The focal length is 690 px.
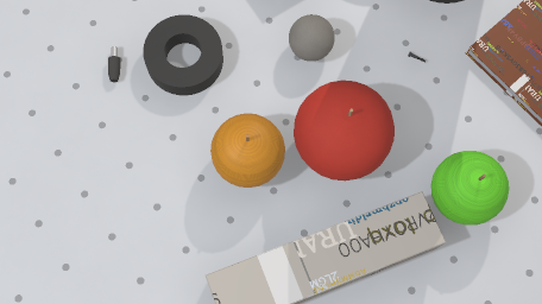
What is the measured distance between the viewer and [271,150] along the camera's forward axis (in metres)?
0.536

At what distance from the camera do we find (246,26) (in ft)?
2.040

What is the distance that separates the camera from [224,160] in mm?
536

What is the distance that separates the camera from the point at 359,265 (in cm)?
52.4

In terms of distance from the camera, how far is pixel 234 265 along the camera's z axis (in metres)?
0.522

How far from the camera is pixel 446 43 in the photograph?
62.1 cm

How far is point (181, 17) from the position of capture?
602 mm

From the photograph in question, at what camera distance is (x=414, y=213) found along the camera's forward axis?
0.537 meters

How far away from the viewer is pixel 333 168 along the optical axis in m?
0.530
